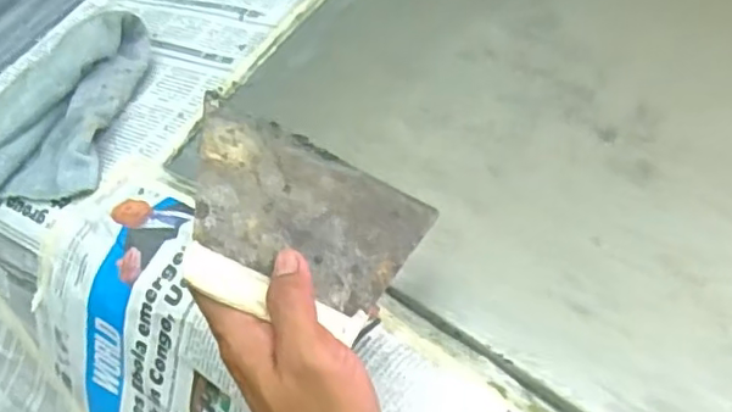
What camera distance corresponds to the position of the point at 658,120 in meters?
0.500

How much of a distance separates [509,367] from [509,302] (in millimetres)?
37

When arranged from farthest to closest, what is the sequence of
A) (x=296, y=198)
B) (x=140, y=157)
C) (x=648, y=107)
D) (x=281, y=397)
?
(x=140, y=157)
(x=648, y=107)
(x=296, y=198)
(x=281, y=397)

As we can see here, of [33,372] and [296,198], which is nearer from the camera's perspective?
[296,198]

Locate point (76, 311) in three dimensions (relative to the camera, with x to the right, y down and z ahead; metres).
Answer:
(-0.209, 0.076, 0.533)

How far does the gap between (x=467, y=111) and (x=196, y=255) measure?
0.238 m

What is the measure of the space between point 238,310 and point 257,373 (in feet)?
0.107

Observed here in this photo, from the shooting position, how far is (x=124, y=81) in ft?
2.054

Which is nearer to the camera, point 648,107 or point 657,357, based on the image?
point 657,357

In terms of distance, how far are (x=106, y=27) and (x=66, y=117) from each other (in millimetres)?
89

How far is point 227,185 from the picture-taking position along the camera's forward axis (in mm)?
387

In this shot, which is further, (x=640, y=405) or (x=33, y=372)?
(x=33, y=372)

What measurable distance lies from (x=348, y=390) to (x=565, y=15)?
0.343 m

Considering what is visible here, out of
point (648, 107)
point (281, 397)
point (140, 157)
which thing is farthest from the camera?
point (140, 157)

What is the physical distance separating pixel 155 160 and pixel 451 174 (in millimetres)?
227

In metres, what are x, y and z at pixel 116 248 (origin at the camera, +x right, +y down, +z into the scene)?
(-0.171, 0.029, 0.510)

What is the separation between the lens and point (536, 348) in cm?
42.7

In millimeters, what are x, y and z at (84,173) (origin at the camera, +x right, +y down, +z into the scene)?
(-214, -25, 566)

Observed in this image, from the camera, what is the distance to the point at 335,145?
520mm

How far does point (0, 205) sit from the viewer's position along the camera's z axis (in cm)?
59.1

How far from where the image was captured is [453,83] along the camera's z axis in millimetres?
547

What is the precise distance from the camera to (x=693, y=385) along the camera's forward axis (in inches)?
16.01

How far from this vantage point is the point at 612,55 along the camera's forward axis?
538 millimetres
